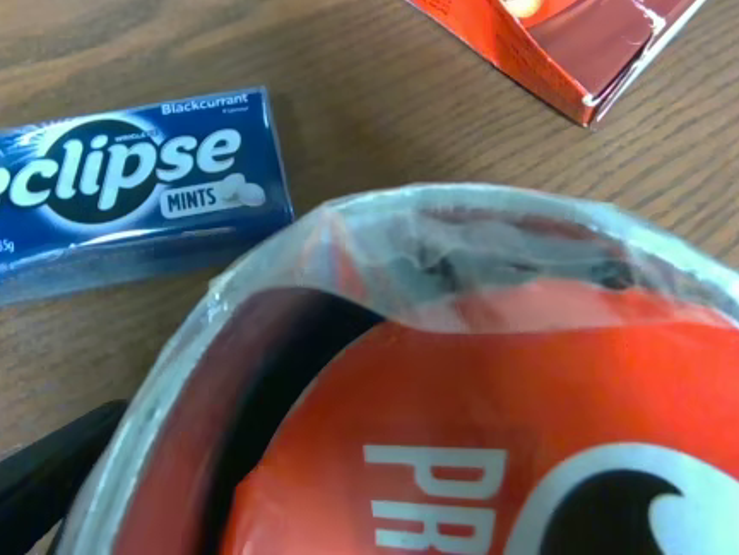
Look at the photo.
- the red biscuit pack at 568,7 target offset from the jaw tips: Right by 2 in / up by 3 in / forward by 3 in.
- TCP approach offset of the blue gum pack at 120,196: 2 in.
- left or right from the jaws to the blue gum pack at 120,196: Left.
